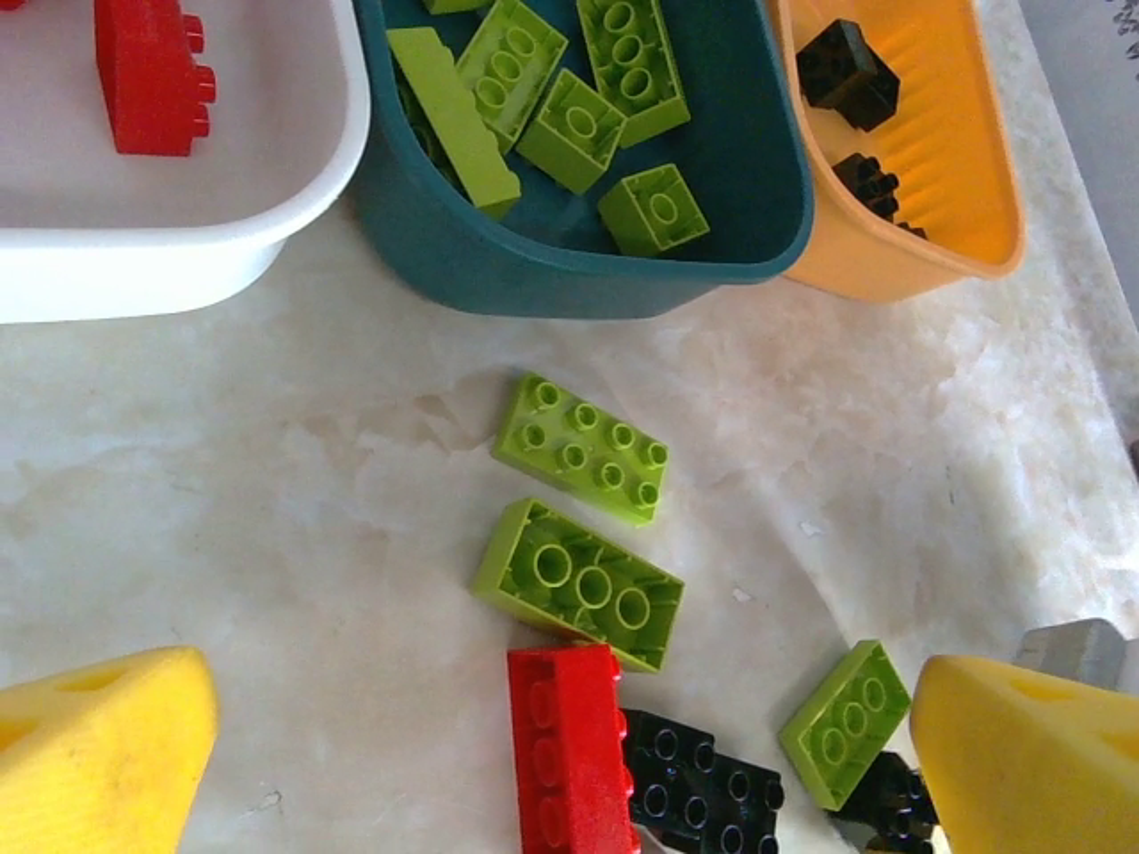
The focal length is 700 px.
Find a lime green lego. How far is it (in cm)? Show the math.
Pixel: (563, 579)
Endpoints: (492, 540), (667, 636)
Span in pixels = sqrt((667 - 492)^2 + (636 - 540)^2) = 200 px
Actual span ≈ 6.5 cm
Depth = focal length * actual span / span in pixels = 700 * 6.5 / 200 = 22.8 cm
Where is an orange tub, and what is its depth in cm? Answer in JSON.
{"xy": [944, 143], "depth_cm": 37.9}
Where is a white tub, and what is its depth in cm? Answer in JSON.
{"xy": [109, 235], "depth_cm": 13.4}
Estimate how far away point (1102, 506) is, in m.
0.446
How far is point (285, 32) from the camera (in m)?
0.202
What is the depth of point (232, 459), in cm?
19.6
